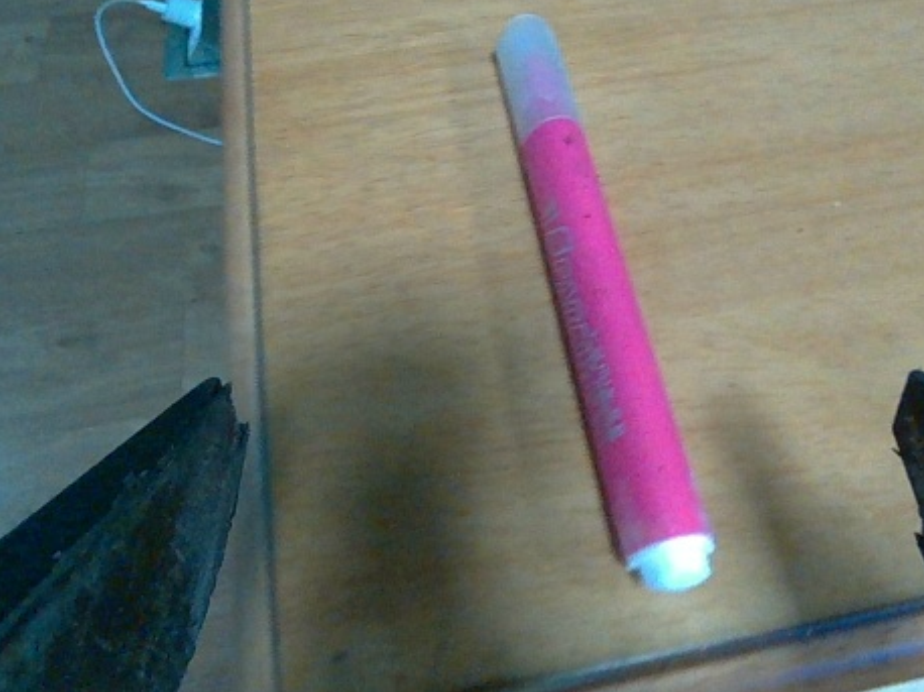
Estimate the left/right move needed to align the gripper with the marker. Roughly is fine.
Right 14 mm
How much does the wrist need to advance for the fingertips to be even with the marker? Roughly is fine.
51 mm
